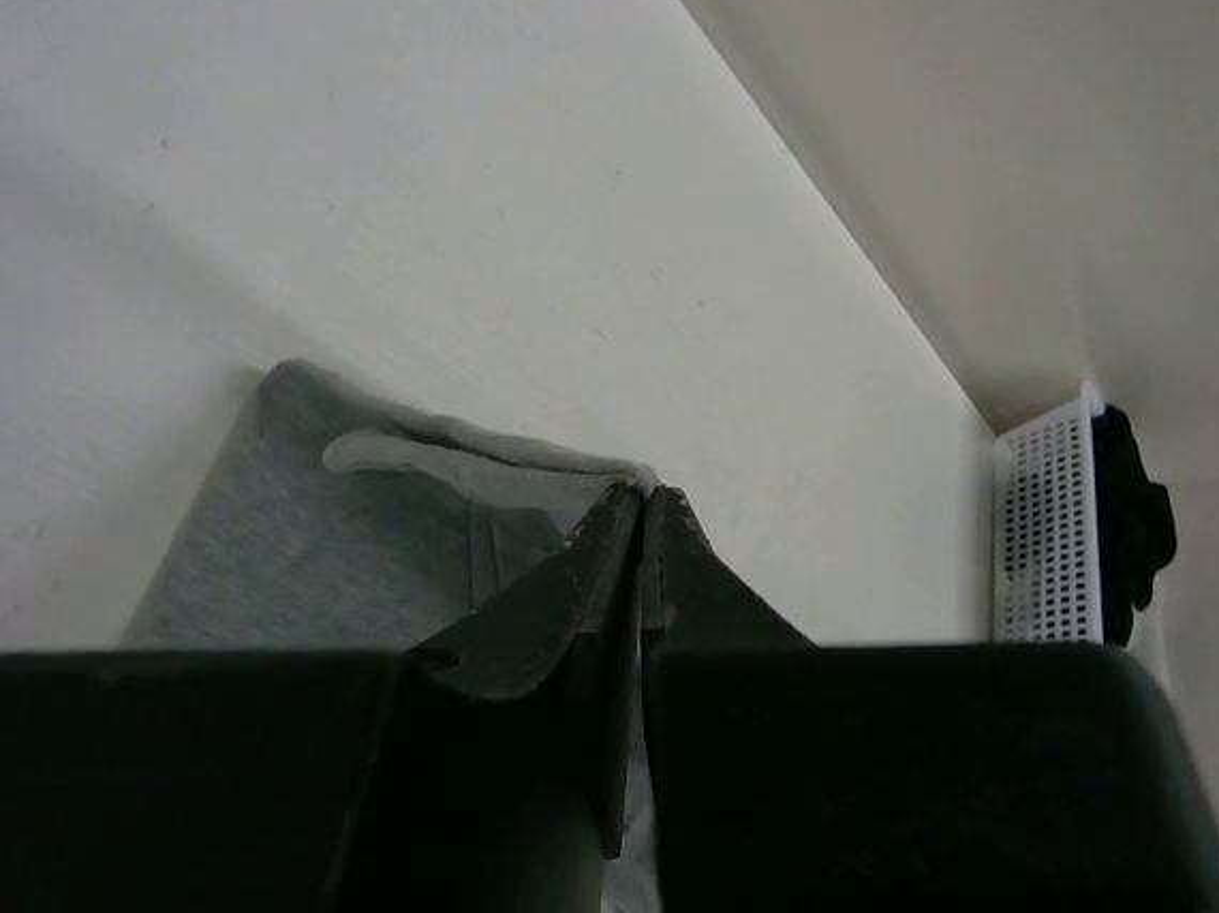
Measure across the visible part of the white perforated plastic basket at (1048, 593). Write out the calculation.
Actual size: about 10.0 cm
Opposite edges: (995, 513), (1096, 513)
Size in the image = 1096 - 995 = 101 px
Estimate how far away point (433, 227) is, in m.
0.356
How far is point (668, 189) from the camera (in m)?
0.499
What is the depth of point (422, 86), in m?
0.367
